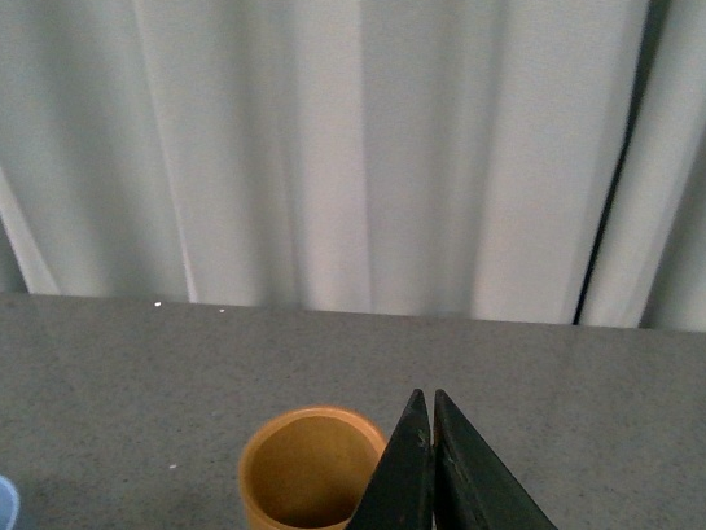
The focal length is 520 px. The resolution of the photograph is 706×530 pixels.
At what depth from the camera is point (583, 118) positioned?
45.1 cm

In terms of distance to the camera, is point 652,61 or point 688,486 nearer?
point 688,486

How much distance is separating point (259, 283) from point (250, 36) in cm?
26.5

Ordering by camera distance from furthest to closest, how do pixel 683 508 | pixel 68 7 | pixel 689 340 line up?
pixel 689 340, pixel 68 7, pixel 683 508

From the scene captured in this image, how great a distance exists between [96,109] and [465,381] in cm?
46.5

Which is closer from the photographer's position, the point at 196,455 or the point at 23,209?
the point at 196,455

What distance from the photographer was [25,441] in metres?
0.44

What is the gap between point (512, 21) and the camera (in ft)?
1.39

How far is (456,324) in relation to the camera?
0.58m

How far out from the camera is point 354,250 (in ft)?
1.84

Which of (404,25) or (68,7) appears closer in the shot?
(404,25)

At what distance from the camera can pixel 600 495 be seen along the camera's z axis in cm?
38.2

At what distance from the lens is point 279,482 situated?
29.7 cm

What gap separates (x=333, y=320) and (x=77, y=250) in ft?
1.02

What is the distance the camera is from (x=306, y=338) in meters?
0.56

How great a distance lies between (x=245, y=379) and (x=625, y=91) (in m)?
0.44

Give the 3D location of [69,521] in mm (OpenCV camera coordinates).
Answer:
(-207, 188, 374)

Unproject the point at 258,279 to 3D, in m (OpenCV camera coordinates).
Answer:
(-0.110, 0.017, 0.610)

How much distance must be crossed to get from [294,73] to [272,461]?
34.6 cm

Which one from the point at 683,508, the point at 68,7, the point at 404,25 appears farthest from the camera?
the point at 68,7

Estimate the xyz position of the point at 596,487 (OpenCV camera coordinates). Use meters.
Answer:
(0.191, 0.175, 0.388)

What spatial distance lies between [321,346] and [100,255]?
0.961ft

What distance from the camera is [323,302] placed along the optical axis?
61.1cm
